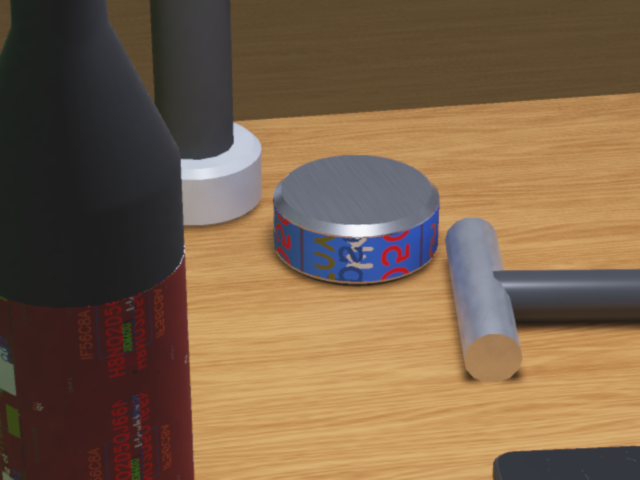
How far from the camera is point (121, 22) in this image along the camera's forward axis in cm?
325.2

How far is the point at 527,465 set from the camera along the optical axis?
779 mm

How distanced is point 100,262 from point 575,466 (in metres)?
0.260

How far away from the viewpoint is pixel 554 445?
2.642 ft

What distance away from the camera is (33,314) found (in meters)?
0.622

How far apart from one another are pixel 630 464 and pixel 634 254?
0.195 meters

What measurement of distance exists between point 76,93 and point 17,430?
0.130 m

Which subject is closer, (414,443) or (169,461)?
(169,461)

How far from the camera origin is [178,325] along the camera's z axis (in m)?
0.653

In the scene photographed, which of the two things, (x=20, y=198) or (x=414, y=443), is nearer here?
(x=20, y=198)

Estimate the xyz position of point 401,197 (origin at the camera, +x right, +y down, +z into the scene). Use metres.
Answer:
(0.041, -0.022, 0.931)

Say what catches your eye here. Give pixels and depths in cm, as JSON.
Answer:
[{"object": "can", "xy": [356, 220], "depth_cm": 91.0}]

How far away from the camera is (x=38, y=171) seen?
601 millimetres

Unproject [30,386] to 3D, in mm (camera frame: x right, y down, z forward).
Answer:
(-100, 51, 638)

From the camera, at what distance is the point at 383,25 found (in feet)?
10.628

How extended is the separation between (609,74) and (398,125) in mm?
2032

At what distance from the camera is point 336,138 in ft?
3.507

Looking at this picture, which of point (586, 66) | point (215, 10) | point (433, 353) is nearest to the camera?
point (433, 353)
